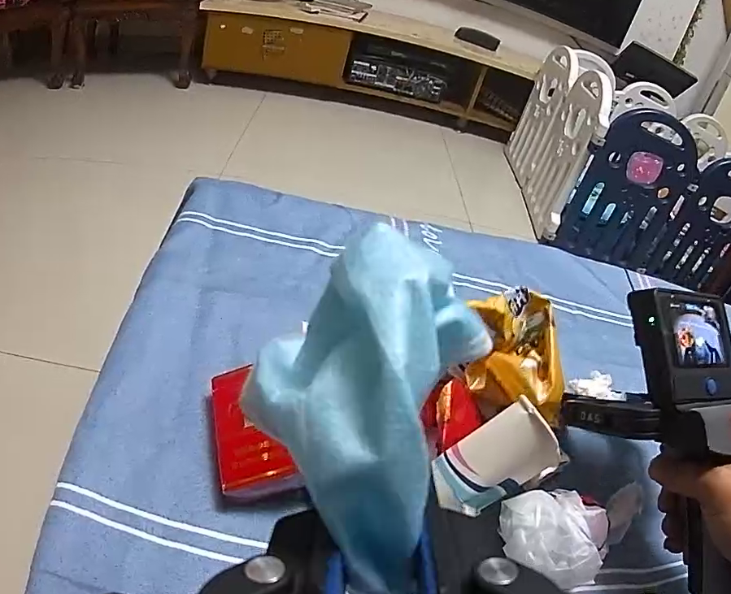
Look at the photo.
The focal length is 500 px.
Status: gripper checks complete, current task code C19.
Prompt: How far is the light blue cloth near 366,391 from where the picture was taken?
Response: Approximately 81mm.

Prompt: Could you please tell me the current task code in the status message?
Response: C19

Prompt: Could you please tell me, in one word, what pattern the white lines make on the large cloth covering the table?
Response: Stripes

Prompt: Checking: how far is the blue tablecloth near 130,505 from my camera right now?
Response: Approximately 266mm.

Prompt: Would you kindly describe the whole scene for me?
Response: A gripper is holding up a piece of soft fabric above a covered table in a tiled room. Various packets, a paper cup and crumpled plastic lie on the table, and a hand at the right holds a device with a small screen. A low cabinet and a plastic play fence stand in the background.

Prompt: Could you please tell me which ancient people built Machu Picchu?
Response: Machu Picchu was built by the Inca.

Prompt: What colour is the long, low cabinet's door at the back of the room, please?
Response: Yellowish brown

